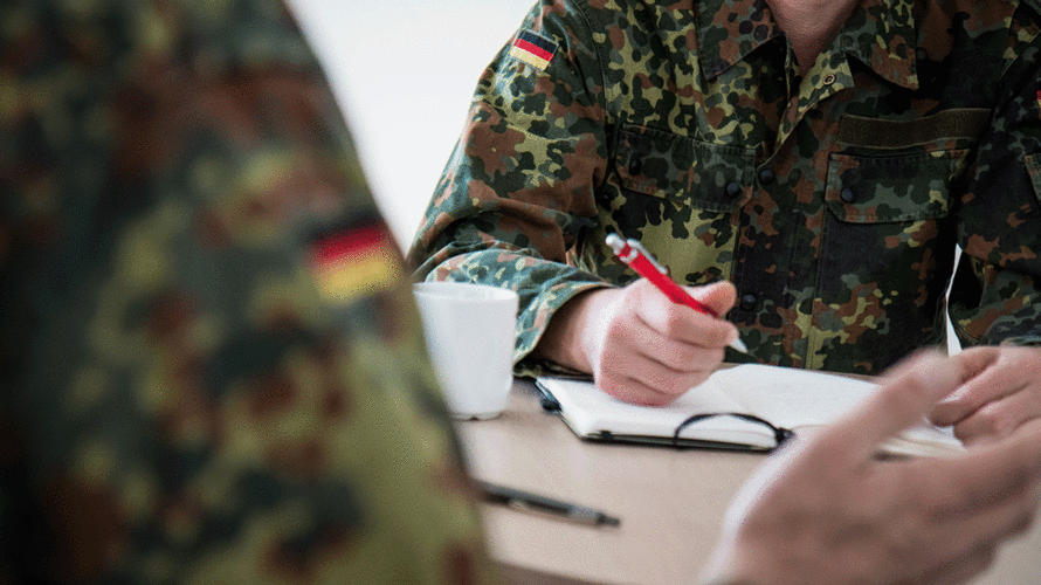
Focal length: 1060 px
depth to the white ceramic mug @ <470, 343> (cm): 69.8
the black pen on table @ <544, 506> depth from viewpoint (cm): 56.3
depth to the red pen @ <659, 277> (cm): 73.6
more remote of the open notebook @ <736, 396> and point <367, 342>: open notebook @ <736, 396>
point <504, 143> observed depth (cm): 102.6
